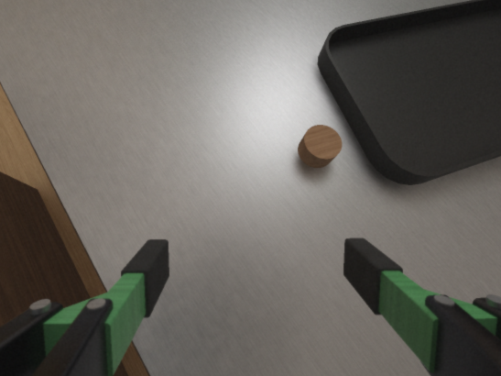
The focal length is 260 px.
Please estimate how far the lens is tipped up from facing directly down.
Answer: about 19 degrees
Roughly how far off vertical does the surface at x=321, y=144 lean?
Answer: about 90 degrees
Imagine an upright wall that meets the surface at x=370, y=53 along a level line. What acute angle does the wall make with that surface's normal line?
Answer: about 0 degrees
